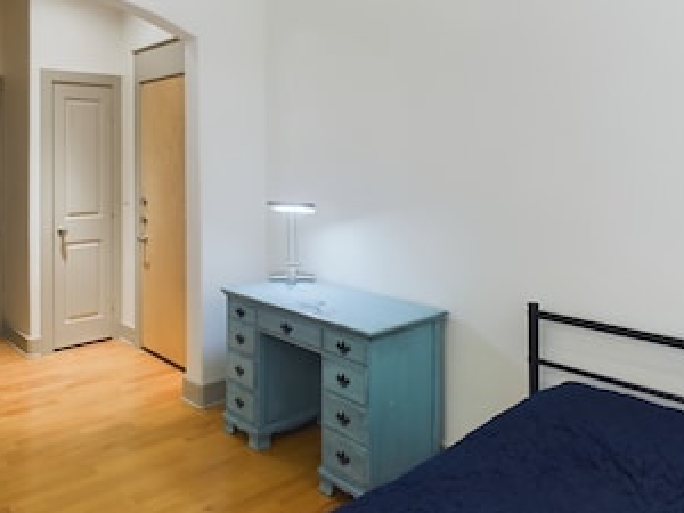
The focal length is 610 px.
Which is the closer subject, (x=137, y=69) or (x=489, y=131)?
(x=489, y=131)

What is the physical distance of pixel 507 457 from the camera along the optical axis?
2049 mm

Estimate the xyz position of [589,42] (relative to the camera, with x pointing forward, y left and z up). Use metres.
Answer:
(2.33, -0.93, 0.83)

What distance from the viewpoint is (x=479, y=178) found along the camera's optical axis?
274 cm

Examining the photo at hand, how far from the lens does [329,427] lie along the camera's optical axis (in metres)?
2.92

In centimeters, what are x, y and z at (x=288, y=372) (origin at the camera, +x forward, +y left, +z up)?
(345, 31, -61)

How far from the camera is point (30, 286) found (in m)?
4.47

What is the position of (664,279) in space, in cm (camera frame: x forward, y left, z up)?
(228, -110, -5)

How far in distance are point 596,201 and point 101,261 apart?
3.84m

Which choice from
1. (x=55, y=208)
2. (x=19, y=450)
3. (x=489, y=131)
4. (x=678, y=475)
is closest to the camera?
(x=678, y=475)

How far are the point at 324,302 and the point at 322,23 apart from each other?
1566 mm

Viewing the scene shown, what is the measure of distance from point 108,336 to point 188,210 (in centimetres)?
190

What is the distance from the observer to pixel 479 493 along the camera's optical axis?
1.87 meters

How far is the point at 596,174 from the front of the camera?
238 cm

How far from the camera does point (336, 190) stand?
3.41 meters

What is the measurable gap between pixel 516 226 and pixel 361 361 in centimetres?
87

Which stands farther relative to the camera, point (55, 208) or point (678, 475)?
point (55, 208)

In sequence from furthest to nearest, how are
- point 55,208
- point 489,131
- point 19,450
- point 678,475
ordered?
point 55,208, point 19,450, point 489,131, point 678,475

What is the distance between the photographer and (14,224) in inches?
186

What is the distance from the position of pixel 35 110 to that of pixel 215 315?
7.02ft

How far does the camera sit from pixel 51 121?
4.36 metres

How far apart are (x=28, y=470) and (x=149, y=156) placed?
2.31 meters

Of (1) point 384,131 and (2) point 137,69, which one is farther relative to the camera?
(2) point 137,69
